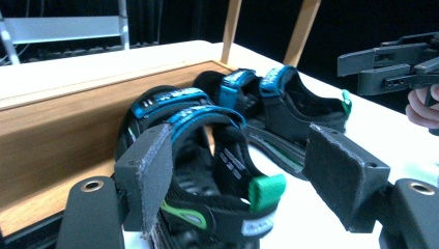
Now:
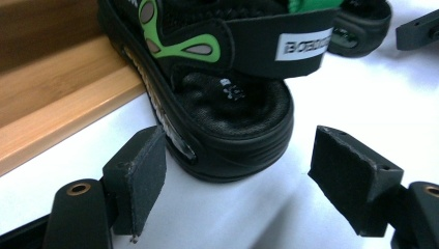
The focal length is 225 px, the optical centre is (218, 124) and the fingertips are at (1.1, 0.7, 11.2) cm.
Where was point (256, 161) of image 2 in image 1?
out of view
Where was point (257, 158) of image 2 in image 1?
out of view
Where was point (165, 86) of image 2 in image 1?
[164, 229]
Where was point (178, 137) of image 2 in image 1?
out of view
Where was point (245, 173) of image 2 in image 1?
out of view
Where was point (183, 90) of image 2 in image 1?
[178, 233]
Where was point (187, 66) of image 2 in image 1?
[183, 224]
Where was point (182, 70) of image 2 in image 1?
[179, 224]
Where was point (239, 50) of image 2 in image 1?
[218, 226]
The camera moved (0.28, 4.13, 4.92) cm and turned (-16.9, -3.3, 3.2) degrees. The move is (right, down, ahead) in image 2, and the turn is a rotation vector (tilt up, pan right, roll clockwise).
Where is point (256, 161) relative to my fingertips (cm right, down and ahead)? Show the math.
Same point in image 1: out of view, so can't triangulate
Depth by eye ≈ 10.6 cm
Right of the camera = (x - centre x) * depth / focal length = (256 - 218) * 10.6 / 225 = 1.8 cm
Down from the camera = (y - centre y) * depth / focal length = (161 - 124) * 10.6 / 225 = 1.7 cm
From the fingertips = (right, down, depth) - fingertips = (1.8, 1.7, 10.6) - (1.1, 0.7, 11.2) = (0.7, 1.0, -0.6) cm
Would the fingertips close on that exact spot? yes
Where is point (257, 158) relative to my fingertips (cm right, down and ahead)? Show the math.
Same point in image 1: out of view, so can't triangulate
Depth by eye ≈ 10.5 cm
Right of the camera = (x - centre x) * depth / focal length = (257 - 218) * 10.5 / 225 = 1.8 cm
Down from the camera = (y - centre y) * depth / focal length = (158 - 124) * 10.5 / 225 = 1.6 cm
From the fingertips = (right, down, depth) - fingertips = (1.8, 1.6, 10.5) - (1.1, 0.7, 11.2) = (0.7, 0.9, -0.7) cm
Would the fingertips close on that exact spot? yes
